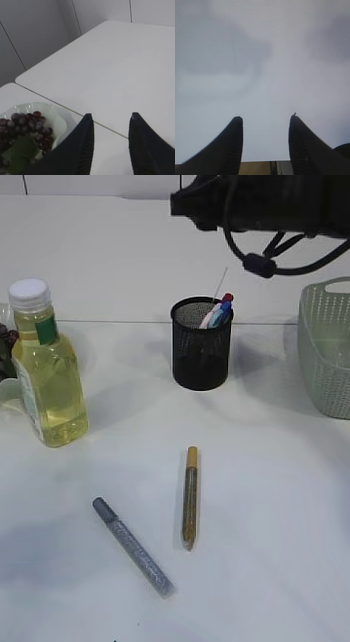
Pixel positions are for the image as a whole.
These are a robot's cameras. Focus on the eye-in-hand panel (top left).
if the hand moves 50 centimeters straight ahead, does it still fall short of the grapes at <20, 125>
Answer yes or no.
No

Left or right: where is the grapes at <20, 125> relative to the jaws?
Left

